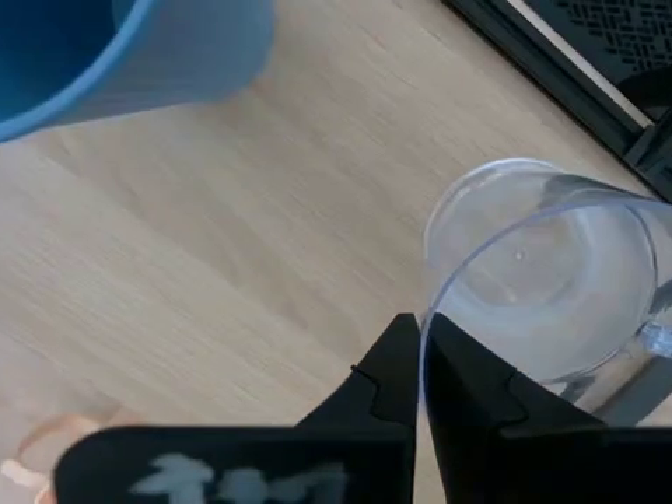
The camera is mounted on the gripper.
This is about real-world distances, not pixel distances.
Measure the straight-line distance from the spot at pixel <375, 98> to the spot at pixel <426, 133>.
22mm
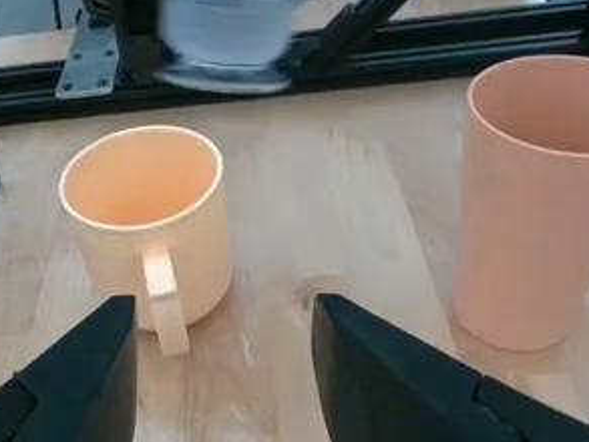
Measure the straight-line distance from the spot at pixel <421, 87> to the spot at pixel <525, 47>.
85mm
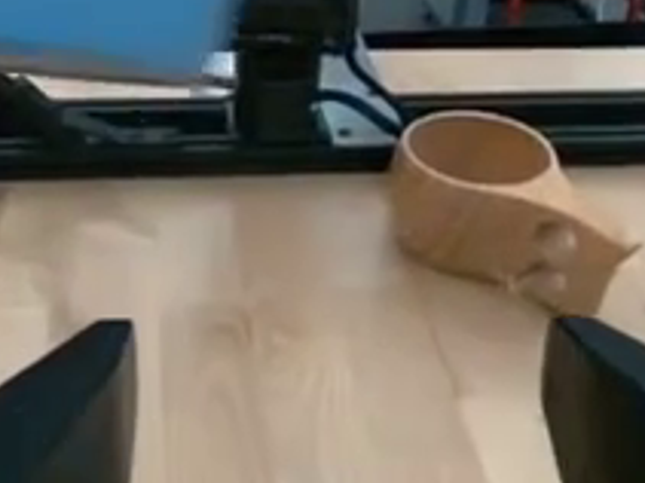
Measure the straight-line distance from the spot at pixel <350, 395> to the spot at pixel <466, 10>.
2341mm
